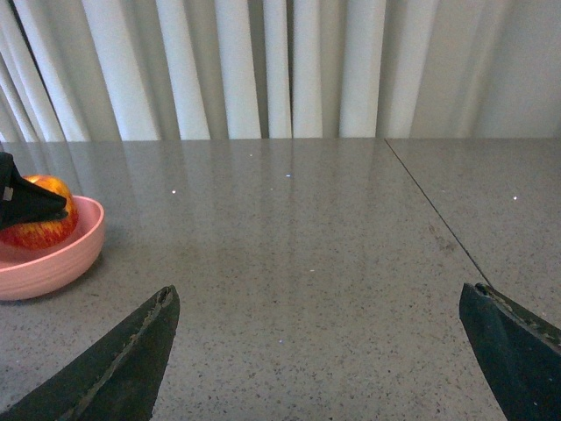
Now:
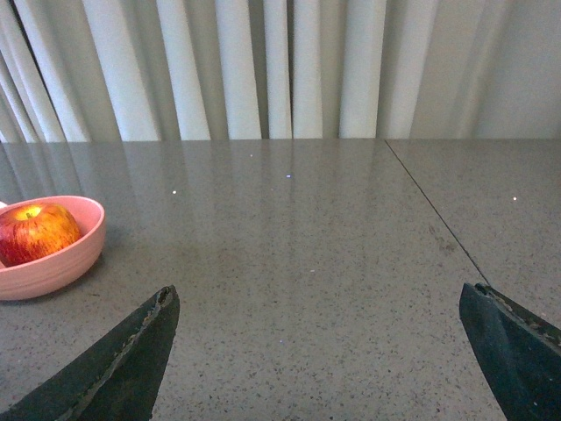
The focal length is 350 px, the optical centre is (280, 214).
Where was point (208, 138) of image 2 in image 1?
[207, 137]
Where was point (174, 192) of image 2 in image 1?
[174, 192]
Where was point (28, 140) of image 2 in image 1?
[27, 140]
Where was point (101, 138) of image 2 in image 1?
[100, 137]
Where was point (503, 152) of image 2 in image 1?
[503, 151]
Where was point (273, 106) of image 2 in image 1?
[272, 106]
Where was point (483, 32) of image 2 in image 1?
[483, 32]
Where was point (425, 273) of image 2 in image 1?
[425, 272]
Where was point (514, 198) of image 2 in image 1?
[515, 197]
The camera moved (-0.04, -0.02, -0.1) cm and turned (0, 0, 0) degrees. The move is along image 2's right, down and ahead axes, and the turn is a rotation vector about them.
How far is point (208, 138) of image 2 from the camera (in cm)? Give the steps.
Same point in image 1: (207, 137)
Lens distortion: small
With the camera's turn undone = (207, 137) rotated by (0, 0, 0) degrees = (207, 137)
Parallax in x = 207 − 208 = -1 px, too small to triangulate
Depth by eye ≈ 73.4 cm
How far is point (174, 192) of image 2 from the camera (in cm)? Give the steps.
Same point in image 1: (174, 192)
Lens distortion: small
With the camera's turn undone = (174, 192) rotated by (0, 0, 0) degrees = (174, 192)
Parallax in x = 174 − 174 = 0 px, too small to triangulate
Depth by eye ≈ 52.4 cm
